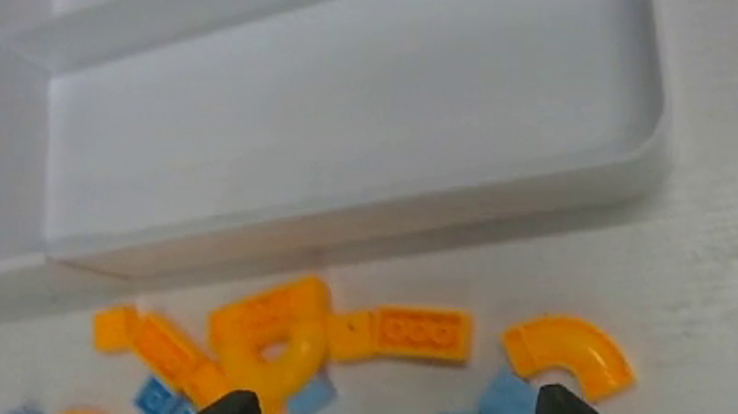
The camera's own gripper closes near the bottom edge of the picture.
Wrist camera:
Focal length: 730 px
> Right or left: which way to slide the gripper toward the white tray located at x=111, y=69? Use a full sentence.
To grasp the white tray, the jaws have to slide left.
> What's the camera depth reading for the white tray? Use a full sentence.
Along the camera's viewing axis, the white tray is 31.8cm out.
